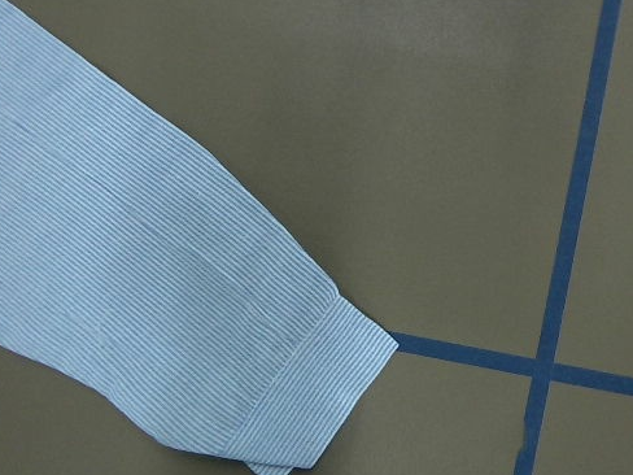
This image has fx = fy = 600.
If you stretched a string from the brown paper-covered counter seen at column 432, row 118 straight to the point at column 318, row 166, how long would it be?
Roughly 6.8 cm.
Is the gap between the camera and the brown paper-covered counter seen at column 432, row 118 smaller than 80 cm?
yes
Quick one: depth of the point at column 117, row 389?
The depth is 33.6 cm.
